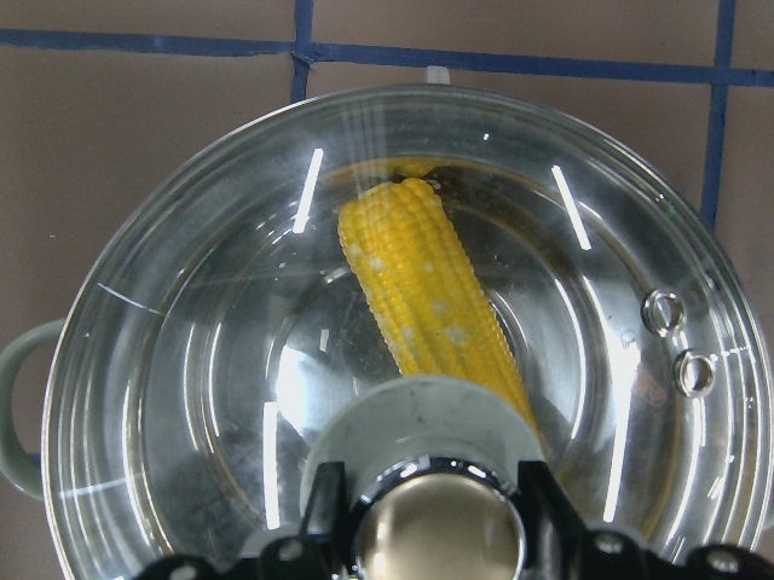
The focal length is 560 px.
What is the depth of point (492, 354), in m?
0.23
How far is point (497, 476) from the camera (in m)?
0.14
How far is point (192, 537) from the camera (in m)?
0.23
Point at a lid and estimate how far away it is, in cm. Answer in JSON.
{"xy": [221, 332], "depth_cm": 25.4}
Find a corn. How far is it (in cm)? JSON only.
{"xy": [406, 259], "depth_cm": 22.4}
